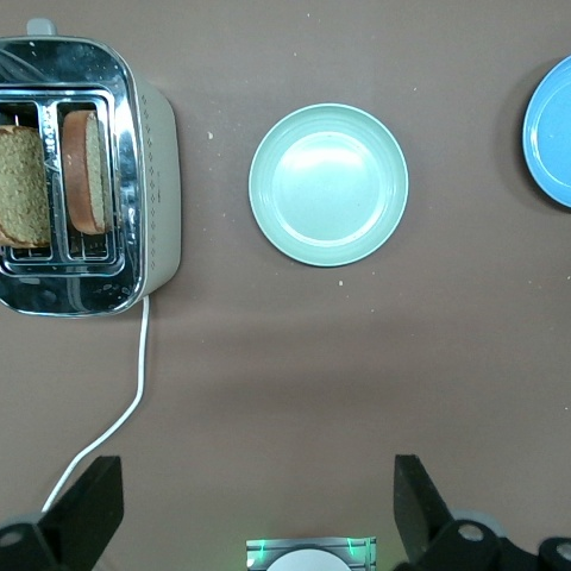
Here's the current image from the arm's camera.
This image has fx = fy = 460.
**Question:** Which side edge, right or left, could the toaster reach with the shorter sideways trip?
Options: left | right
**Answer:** left

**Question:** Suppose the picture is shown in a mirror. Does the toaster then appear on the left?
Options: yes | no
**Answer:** no

